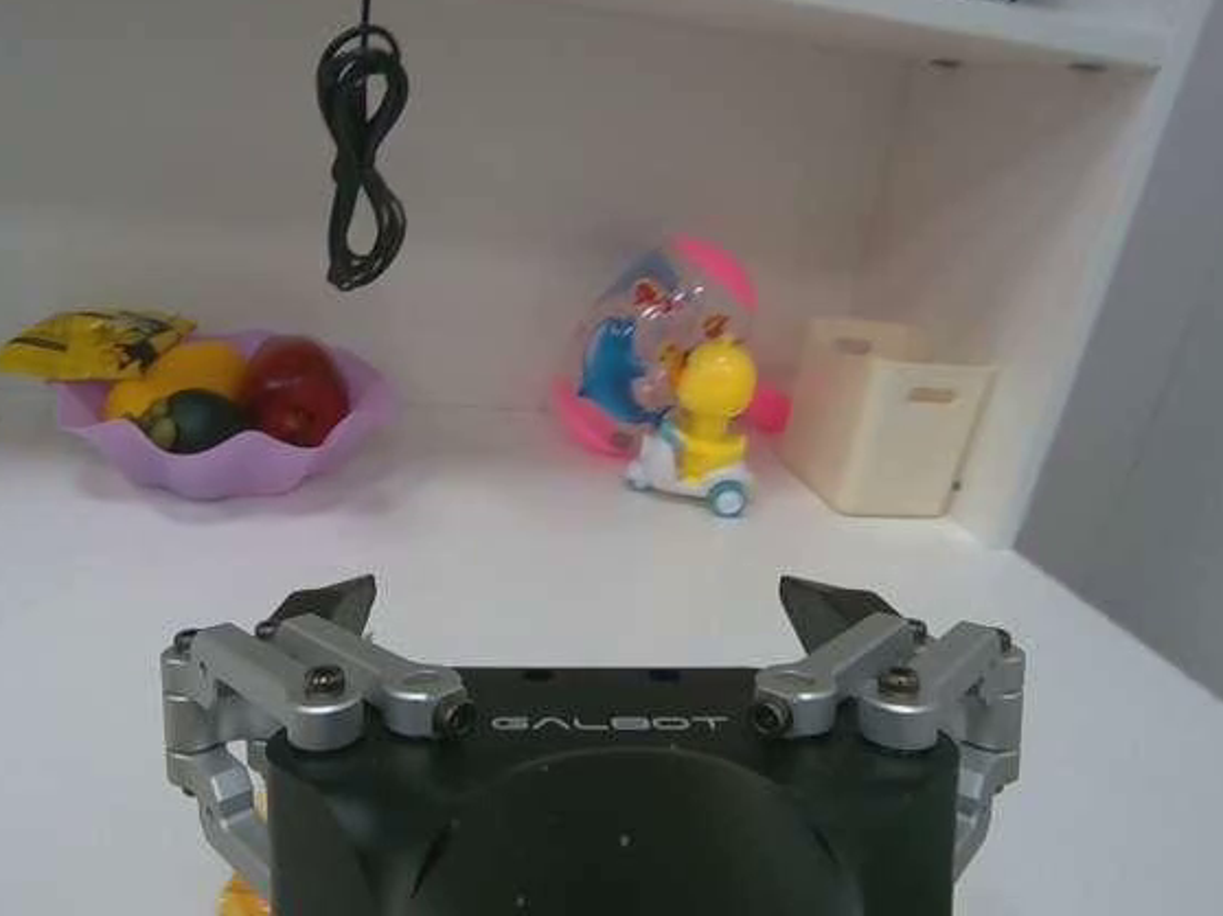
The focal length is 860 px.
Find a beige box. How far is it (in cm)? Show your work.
Location: (906, 445)
Opposite edges: (792, 390), (967, 453)
Span in pixels = √((967 − 792)² + (453 − 390)²) = 186 px
True span ≈ 13.5 cm
Distance = focal length × true span / span in pixels = 860 × 13.5 / 186 = 62.4 cm
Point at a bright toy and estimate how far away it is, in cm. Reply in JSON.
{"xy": [687, 391], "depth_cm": 57.5}
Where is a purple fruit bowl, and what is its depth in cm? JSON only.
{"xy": [222, 424], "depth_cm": 51.4}
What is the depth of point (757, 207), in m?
0.695
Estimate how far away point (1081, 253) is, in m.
0.529
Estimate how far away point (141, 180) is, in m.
0.587
